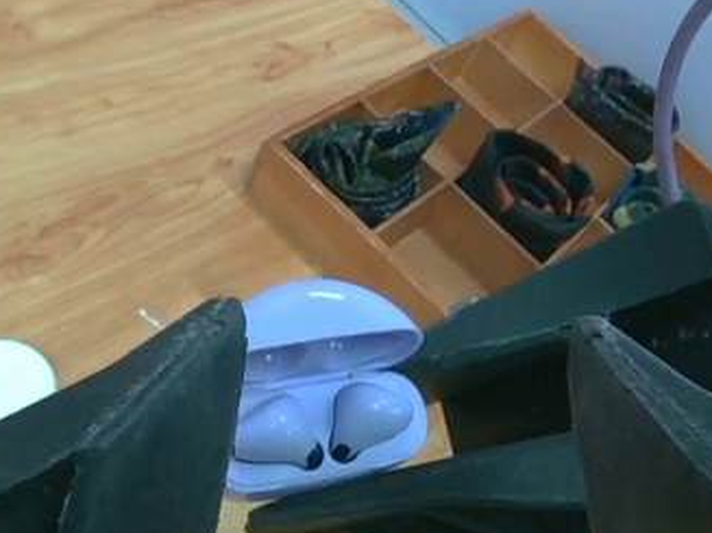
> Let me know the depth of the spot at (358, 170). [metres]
The camera is 0.509 metres from the spot at (358, 170).
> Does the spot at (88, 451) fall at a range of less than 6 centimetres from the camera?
nope
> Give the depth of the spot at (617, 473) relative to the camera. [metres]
Maybe 0.116 metres.
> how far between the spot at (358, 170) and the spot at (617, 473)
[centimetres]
About 40.4 centimetres, straight-line.
